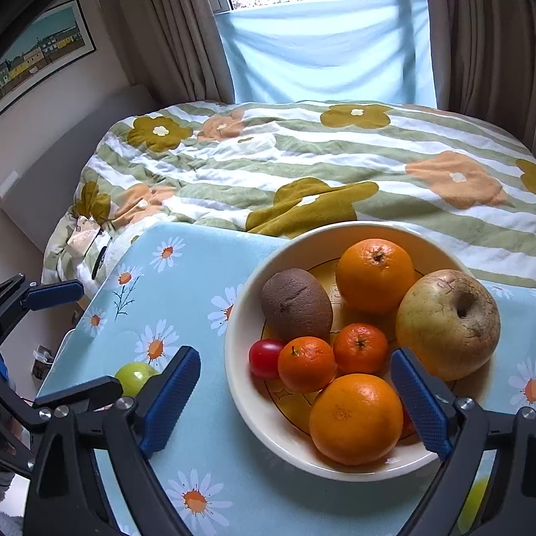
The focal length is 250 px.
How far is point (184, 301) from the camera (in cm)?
24.8
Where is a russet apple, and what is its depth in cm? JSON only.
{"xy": [449, 324], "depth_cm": 11.6}
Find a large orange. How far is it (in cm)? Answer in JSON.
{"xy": [356, 419], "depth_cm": 11.6}
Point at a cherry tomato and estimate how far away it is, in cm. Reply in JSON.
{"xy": [266, 358], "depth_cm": 16.6}
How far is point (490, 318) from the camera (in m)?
0.12
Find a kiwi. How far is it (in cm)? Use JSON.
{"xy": [297, 304], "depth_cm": 17.3}
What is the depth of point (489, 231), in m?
0.42
